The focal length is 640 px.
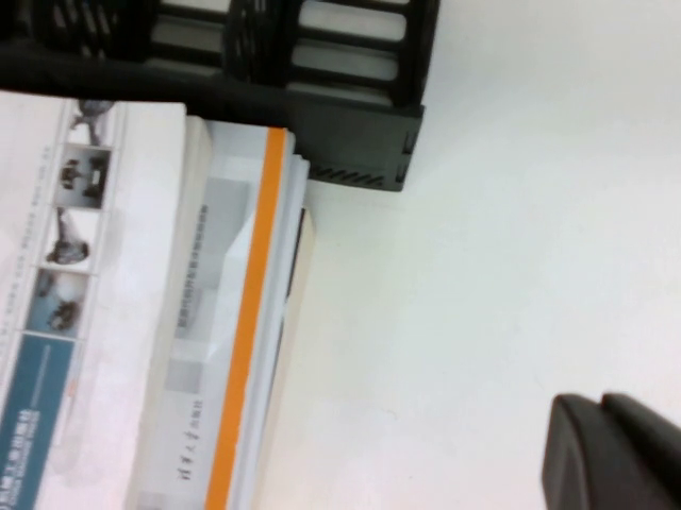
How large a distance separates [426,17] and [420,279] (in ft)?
0.431

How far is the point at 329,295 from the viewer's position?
1.132 feet

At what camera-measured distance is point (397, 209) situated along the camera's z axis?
0.357 metres

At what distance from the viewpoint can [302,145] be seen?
0.314m

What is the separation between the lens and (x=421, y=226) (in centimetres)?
35.5

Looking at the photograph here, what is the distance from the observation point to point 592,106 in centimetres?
37.3

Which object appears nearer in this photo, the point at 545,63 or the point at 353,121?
the point at 353,121

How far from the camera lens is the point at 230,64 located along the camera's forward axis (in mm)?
282

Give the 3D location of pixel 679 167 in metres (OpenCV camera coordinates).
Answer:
(0.190, -0.057, 0.364)

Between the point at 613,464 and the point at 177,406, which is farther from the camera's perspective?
the point at 177,406

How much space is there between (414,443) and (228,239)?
0.142 meters

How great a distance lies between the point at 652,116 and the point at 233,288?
0.263 metres

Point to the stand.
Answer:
(320,96)

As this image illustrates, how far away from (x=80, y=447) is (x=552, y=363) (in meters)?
0.229

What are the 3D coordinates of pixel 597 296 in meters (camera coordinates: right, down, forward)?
(0.138, 0.015, 0.346)

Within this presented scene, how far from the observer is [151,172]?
0.833 feet

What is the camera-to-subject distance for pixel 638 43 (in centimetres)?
38.3

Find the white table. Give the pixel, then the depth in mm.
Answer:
(479, 267), 350 mm

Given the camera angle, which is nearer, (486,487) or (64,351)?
(64,351)
